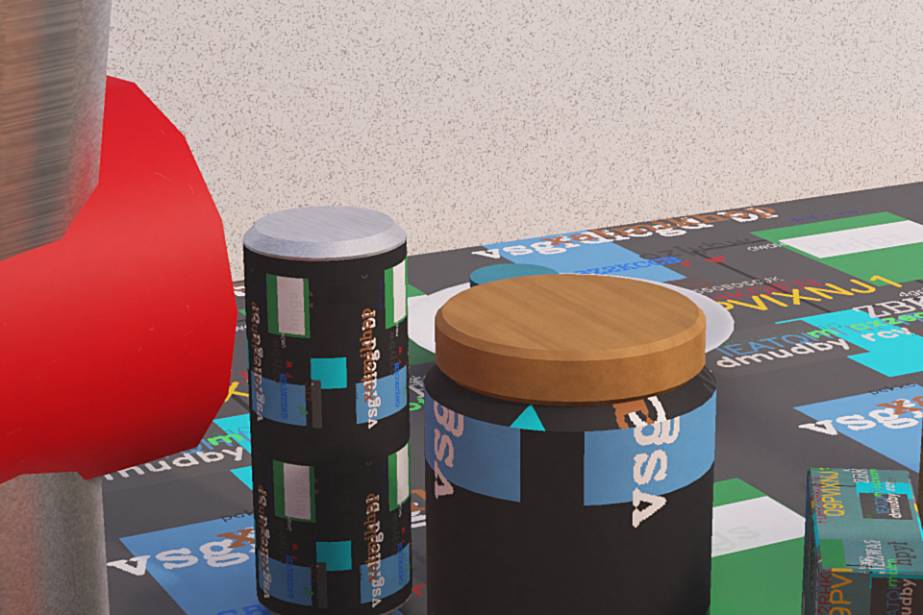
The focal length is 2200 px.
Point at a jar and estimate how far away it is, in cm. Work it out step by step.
Position in the image: (569, 450)
Edges: (425, 444), (713, 444)
Size in pixels = 713 − 425 = 288 px
Actual size ≈ 7.7 cm
Depth = focal length × actual size / size in pixels = 2200 × 7.7 / 288 = 58.8 cm
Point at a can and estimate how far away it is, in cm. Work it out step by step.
Position in the image: (329, 410)
Edges: (249, 412), (408, 409)
Size in pixels = √((408 − 249)² + (412 − 409)²) = 159 px
Actual size ≈ 5.2 cm
Depth = focal length × actual size / size in pixels = 2200 × 5.2 / 159 = 71.9 cm
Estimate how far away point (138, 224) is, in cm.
51.7
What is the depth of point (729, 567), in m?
0.775
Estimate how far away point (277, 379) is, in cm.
70.4
